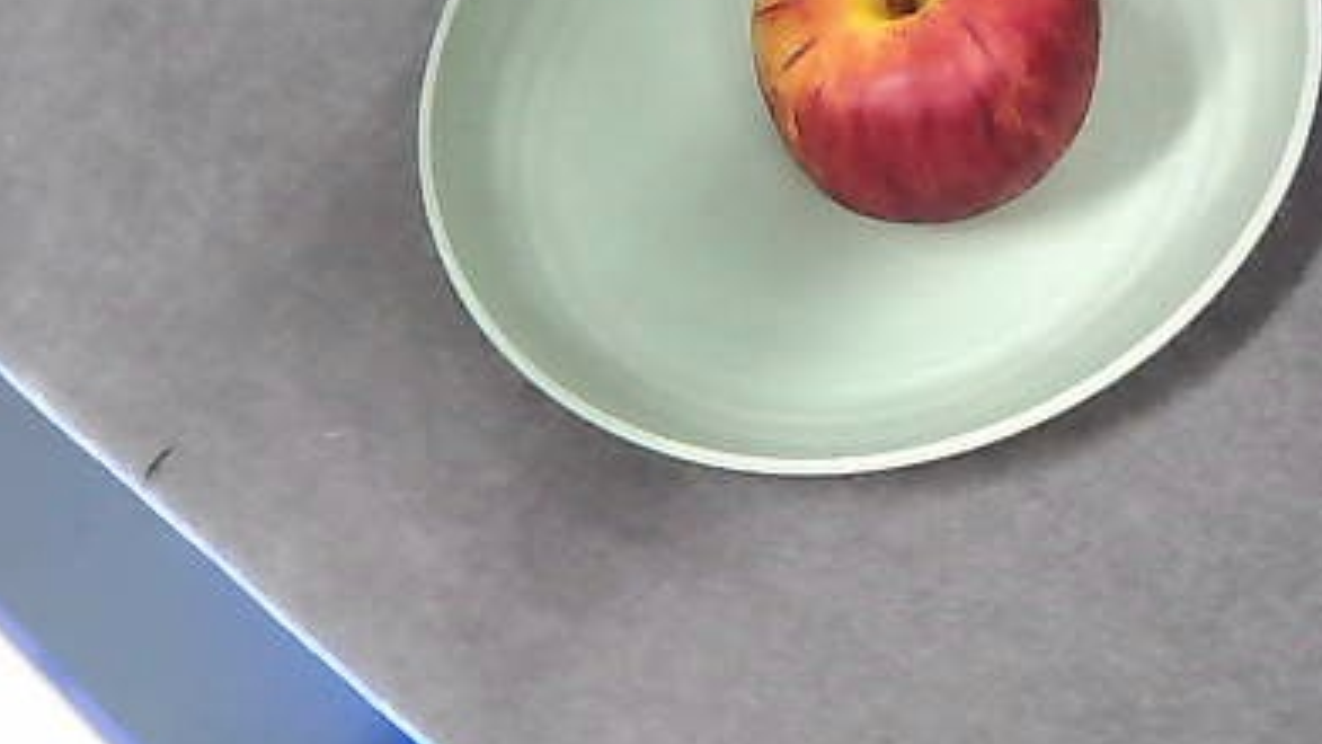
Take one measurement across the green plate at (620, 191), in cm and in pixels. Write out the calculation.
Physical size ≈ 19.4 cm
Opposite edges: (420, 128), (1306, 128)
Size in the image = 1306 − 420 = 886 px
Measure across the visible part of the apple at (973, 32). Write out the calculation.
Physical size ≈ 6.6 cm
Opposite edges: (755, 32), (1097, 32)
Size in the image = 1097 − 755 = 342 px
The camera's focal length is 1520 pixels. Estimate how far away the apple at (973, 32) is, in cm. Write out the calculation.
Depth = focal length × physical size ÷ size in the image = 1520 × 6.6 ÷ 342 = 29.3 cm
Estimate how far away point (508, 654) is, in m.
0.348
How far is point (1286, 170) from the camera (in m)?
0.308
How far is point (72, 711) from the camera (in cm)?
39.7
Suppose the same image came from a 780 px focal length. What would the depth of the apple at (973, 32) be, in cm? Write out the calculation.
Depth = focal length × physical size ÷ size in the image = 780 × 6.6 ÷ 342 = 15.1 cm
